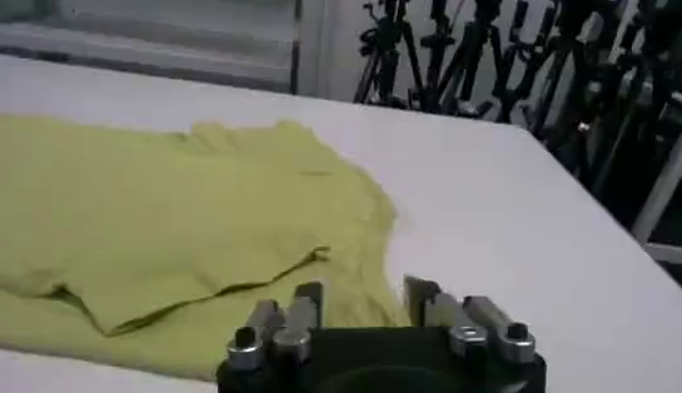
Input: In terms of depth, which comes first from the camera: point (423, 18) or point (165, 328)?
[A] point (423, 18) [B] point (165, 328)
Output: B
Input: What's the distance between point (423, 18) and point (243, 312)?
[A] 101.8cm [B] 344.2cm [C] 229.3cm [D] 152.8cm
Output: D
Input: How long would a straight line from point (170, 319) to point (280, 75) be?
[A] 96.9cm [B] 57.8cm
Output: A
